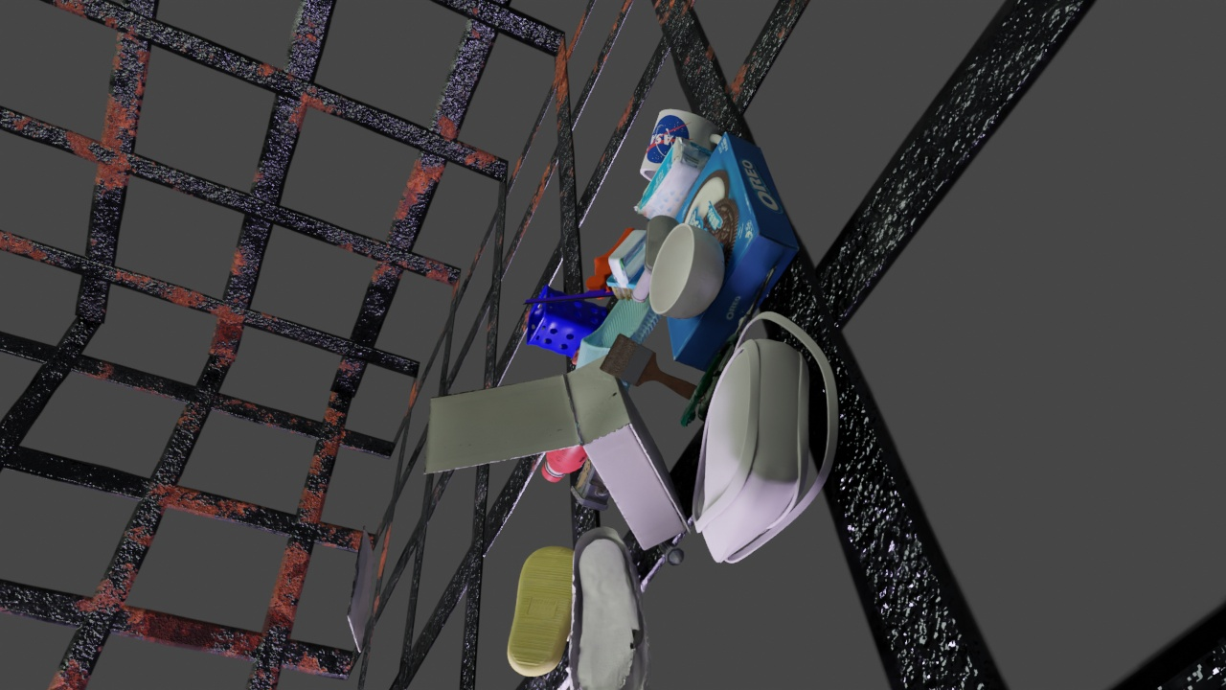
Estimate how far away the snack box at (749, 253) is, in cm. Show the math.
Opposite edges: (771, 174), (671, 348)
True size parallel to the image plane ≈ 24.2 cm
Size in pixels = √((771 - 671)² + (348 - 174)²) = 201 px
Focal length ≈ 880 px
Distance = focal length × true size / size in pixels = 880 × 24.2 / 201 = 106.0 cm
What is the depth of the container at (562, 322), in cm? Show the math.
Opposite edges: (527, 300), (602, 323)
True size parallel to the image plane ≈ 13.3 cm
Size in pixels = √((602 - 527)² + (323 - 300)²) = 78 px
Distance = focal length × true size / size in pixels = 880 × 13.3 / 78 = 150.1 cm
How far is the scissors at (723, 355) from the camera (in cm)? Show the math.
Opposite edges: (768, 270), (689, 425)
True size parallel to the image plane ≈ 18.7 cm
Size in pixels = √((768 - 689)² + (425 - 270)²) = 174 px
Distance = focal length × true size / size in pixels = 880 × 18.7 / 174 = 94.6 cm
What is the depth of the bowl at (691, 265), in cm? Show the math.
Opposite edges: (685, 223), (685, 319)
True size parallel to the image plane ≈ 10.5 cm
Size in pixels = 319 - 223 = 96 px
Distance = focal length × true size / size in pixels = 880 × 10.5 / 96 = 96.2 cm
